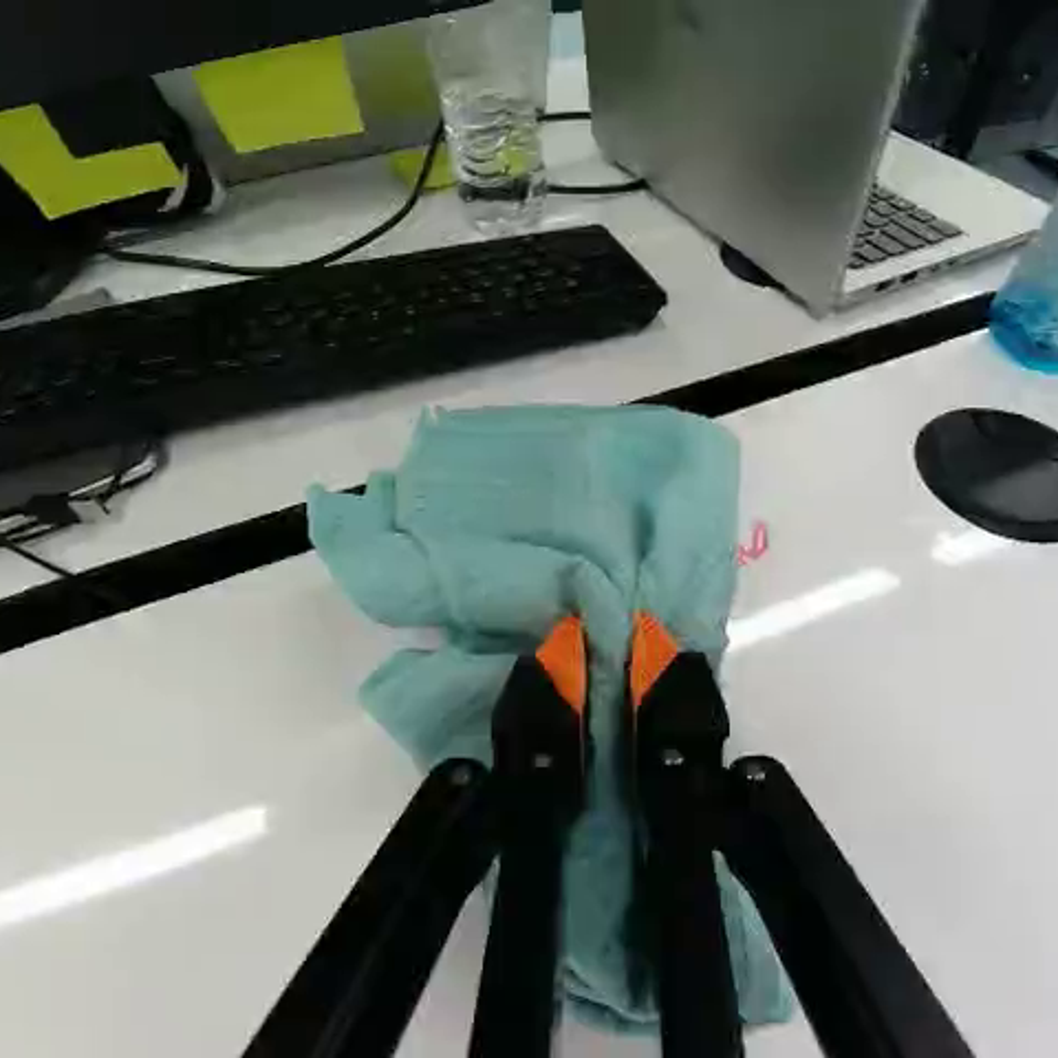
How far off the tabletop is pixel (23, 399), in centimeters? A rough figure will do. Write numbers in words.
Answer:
three centimetres
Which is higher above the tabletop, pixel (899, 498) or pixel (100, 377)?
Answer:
pixel (100, 377)
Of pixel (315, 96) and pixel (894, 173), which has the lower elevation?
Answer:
pixel (894, 173)
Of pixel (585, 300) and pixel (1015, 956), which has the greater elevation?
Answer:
pixel (585, 300)
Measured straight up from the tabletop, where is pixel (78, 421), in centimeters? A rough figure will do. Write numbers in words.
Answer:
three centimetres
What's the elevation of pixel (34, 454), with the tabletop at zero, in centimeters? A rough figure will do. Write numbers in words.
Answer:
two centimetres
